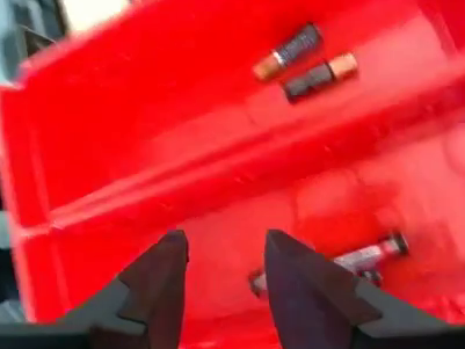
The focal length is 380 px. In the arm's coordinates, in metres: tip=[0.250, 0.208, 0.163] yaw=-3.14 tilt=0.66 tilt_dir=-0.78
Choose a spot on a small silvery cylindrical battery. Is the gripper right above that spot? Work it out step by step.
Small silvery cylindrical battery: at (369, 253)
Going straight down, the gripper lands at: (327, 227)
Gap right in the picture: about 0.026 m
Gap up in the picture: about -0.015 m
Picture right, in the arm's axes = (cos(yaw), sin(yaw)) = (cos(-3.14), sin(-3.14)) = (-1.000, -0.002)
Picture up, in the arm's axes = (-sin(yaw), cos(yaw)) = (0.002, -1.000)
Move = gap right * picture right + gap up * picture up = 0.026 * (-1.000, -0.002) + (-0.015) * (0.002, -1.000) = (-0.026, 0.015) m
Target = tip + move = (0.250, 0.208) + (-0.026, 0.015) = (0.224, 0.223) m
Length of the move = sqrt((-0.026)^2 + 0.015^2) = 0.030 m
Lined up (within 0.02 m)? 0.030 >= 0.02, so no
